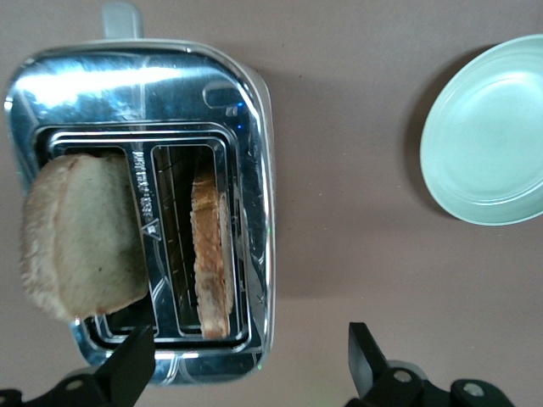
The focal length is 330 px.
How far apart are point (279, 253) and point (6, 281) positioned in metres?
0.365

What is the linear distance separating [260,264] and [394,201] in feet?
0.773

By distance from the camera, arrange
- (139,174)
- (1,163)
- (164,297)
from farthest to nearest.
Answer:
(1,163) > (164,297) > (139,174)

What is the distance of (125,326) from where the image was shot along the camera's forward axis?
0.244m

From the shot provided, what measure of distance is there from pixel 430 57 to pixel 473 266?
0.883ft

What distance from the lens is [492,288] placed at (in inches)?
17.36

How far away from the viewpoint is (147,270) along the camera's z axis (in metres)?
0.223

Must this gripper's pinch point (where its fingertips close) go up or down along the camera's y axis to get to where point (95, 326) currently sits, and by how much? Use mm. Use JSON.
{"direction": "down", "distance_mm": 25}

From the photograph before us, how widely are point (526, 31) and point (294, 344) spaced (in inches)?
18.23

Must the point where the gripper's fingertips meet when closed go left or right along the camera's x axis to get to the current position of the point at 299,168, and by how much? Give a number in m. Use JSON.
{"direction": "right", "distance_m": 0.040}

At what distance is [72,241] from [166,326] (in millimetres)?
97

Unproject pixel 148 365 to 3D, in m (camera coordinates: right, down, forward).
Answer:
(-0.055, 0.069, 0.143)

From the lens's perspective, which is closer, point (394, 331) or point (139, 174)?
point (139, 174)

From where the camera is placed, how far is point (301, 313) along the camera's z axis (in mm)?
454

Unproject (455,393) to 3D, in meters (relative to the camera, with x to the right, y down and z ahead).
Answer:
(0.053, 0.055, 0.096)

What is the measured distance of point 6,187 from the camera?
1.268ft

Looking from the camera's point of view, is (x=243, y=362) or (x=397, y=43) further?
(x=397, y=43)

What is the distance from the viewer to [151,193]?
0.203 metres

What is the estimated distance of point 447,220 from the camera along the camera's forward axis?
405 millimetres

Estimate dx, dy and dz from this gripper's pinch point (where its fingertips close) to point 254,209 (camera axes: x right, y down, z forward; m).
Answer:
(-0.002, -0.061, 0.043)

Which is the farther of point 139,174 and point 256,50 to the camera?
point 256,50

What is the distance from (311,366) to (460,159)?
0.352m

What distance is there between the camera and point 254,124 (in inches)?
7.36

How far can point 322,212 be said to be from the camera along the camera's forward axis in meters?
0.401

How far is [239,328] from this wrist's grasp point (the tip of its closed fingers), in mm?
84

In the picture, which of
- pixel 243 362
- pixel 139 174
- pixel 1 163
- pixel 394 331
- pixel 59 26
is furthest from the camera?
pixel 394 331

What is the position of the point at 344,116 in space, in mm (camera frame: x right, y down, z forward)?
(78, -100, 361)
